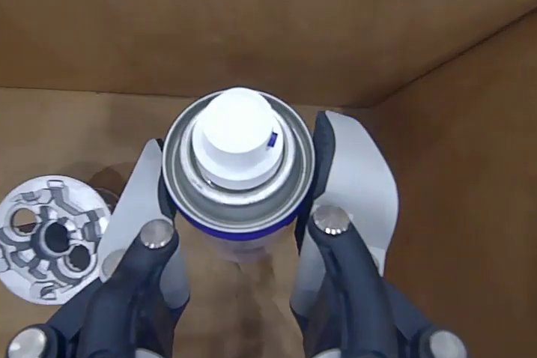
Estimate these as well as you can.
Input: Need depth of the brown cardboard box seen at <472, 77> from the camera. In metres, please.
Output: That's 0.132 metres.
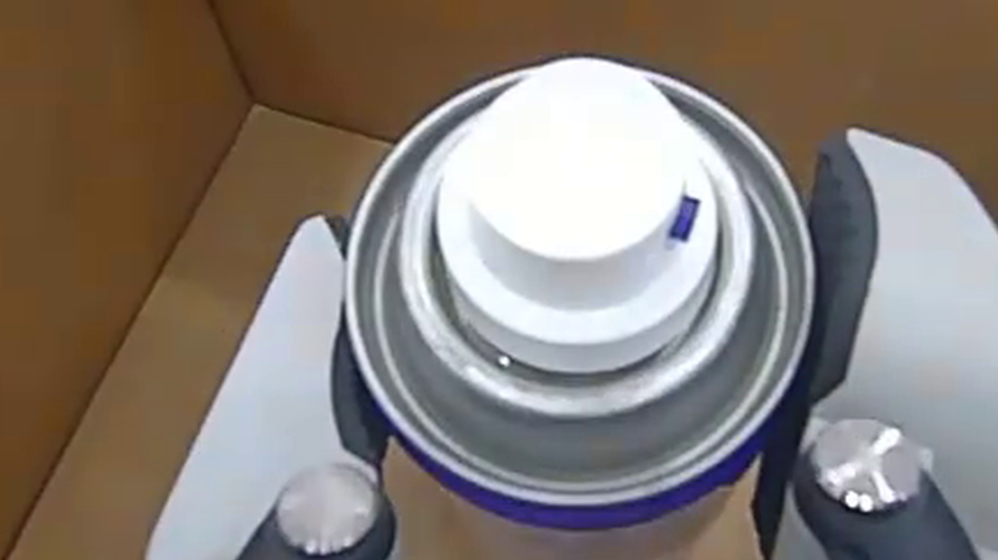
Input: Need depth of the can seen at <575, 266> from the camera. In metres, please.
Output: That's 0.085 metres.
